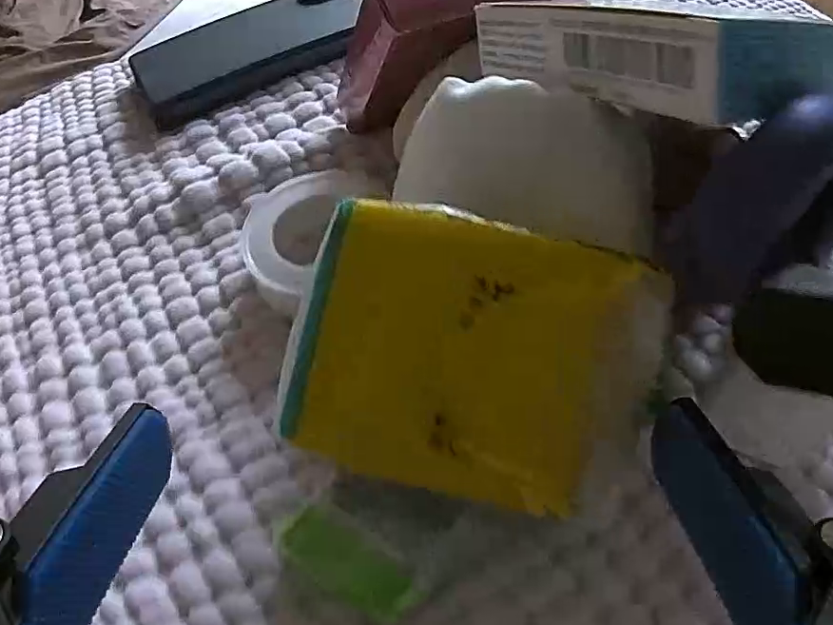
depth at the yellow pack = 11 cm
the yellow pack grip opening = 7 cm
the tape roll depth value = 18 cm
